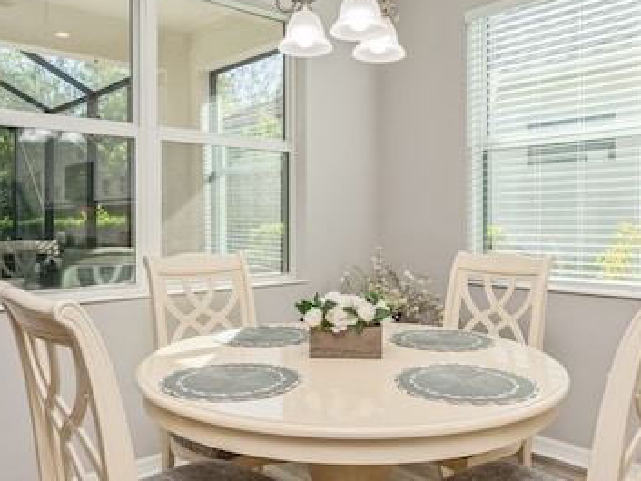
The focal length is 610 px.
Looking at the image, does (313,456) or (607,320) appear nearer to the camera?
(313,456)

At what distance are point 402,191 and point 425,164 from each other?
0.77ft

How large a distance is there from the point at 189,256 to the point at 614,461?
176 centimetres

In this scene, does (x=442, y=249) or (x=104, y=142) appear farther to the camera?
(x=442, y=249)

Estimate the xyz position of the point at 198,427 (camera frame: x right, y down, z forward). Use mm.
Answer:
(-265, 409, 1375)

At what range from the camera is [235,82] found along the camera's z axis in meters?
3.24

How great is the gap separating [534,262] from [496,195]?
948 millimetres

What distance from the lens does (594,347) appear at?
280 cm

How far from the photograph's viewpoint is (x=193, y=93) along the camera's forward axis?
3.09 m

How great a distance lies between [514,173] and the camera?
3159mm

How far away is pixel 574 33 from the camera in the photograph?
9.36 ft

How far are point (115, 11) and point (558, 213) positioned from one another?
2.32m

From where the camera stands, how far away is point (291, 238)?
11.4 feet

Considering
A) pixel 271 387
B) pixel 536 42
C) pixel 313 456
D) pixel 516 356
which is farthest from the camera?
pixel 536 42

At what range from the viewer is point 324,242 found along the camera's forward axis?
11.5 ft

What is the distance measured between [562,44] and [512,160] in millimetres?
617

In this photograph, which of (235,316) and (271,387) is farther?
(235,316)

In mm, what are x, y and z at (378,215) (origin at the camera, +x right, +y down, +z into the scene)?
(365, -161, 3777)

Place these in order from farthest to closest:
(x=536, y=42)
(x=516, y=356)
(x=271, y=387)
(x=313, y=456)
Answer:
(x=536, y=42) → (x=516, y=356) → (x=271, y=387) → (x=313, y=456)

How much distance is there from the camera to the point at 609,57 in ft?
8.99

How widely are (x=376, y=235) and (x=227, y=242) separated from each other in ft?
3.24

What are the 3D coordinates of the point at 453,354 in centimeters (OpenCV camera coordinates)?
(41, 35, 189)

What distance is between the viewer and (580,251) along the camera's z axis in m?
2.89
